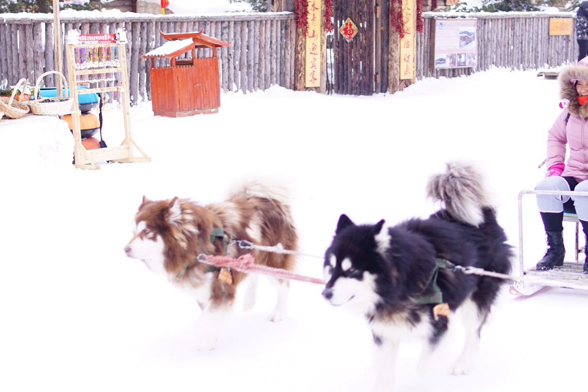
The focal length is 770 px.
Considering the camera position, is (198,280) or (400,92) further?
(400,92)

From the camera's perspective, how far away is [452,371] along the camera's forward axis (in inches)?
134

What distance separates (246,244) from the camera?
147 inches

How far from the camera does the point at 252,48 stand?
13.4 metres

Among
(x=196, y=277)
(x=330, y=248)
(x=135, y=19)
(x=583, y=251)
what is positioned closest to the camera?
(x=330, y=248)

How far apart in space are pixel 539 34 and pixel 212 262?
62.4ft

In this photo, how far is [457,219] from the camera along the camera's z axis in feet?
11.2

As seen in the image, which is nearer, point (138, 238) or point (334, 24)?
point (138, 238)

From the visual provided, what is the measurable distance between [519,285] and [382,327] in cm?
175

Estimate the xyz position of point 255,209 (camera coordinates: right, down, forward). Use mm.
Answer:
(-197, 68, 4001)

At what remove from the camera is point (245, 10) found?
2227 centimetres

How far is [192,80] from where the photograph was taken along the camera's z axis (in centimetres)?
1107

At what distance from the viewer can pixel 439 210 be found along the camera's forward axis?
3.48 m

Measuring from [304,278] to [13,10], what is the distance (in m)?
13.3

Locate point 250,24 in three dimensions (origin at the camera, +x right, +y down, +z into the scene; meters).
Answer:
(-0.76, -2.98, 13.35)

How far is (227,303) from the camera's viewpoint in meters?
3.68

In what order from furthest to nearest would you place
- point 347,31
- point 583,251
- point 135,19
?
1. point 347,31
2. point 135,19
3. point 583,251

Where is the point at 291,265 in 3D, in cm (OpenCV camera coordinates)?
(-1, 36, 407)

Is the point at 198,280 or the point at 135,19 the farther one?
the point at 135,19

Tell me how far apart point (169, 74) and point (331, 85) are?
16.4ft

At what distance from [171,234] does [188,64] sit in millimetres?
7987

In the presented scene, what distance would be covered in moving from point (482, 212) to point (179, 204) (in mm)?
1374

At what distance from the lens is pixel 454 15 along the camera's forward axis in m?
17.8
